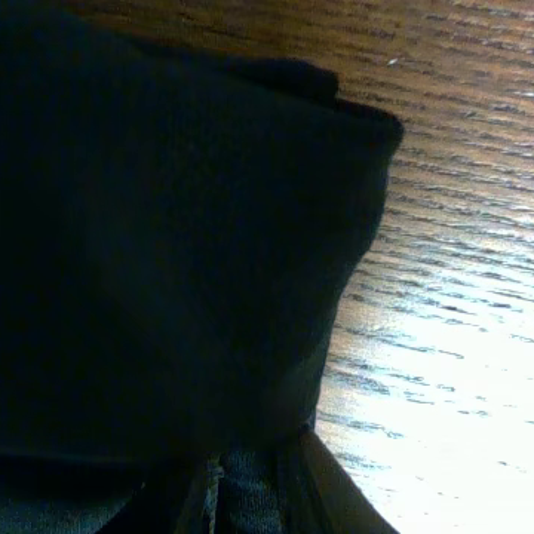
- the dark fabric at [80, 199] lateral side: Left.
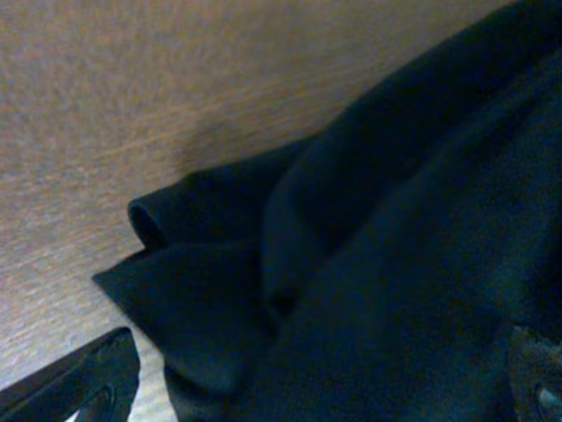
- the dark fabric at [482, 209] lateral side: Right.
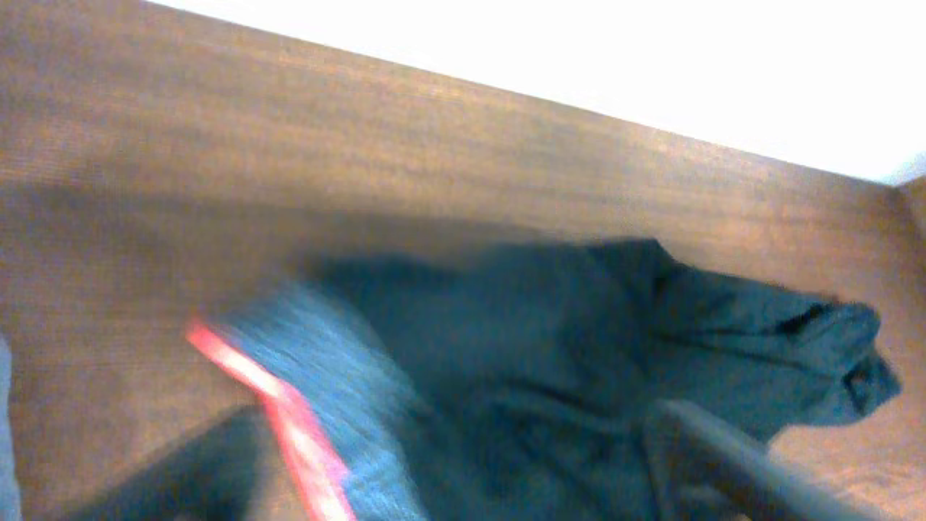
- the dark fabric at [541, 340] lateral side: Right.
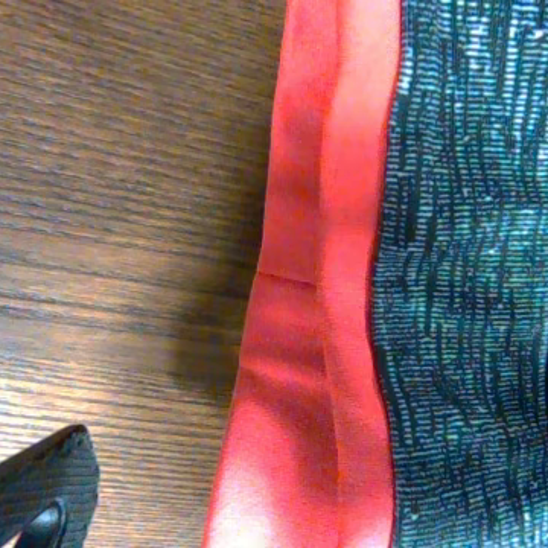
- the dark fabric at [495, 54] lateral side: Right.
